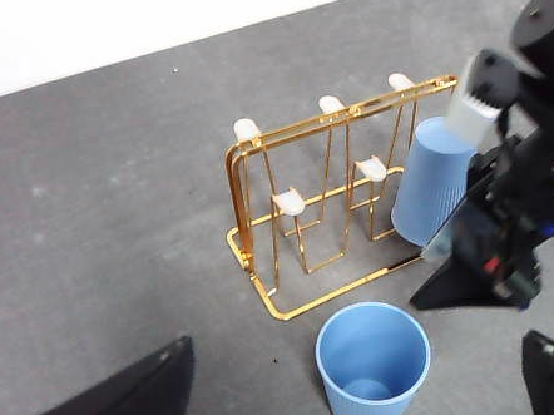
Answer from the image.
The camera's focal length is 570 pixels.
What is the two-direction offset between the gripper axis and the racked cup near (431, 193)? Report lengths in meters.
right by 0.068 and down by 0.076
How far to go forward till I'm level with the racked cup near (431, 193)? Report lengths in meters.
0.400
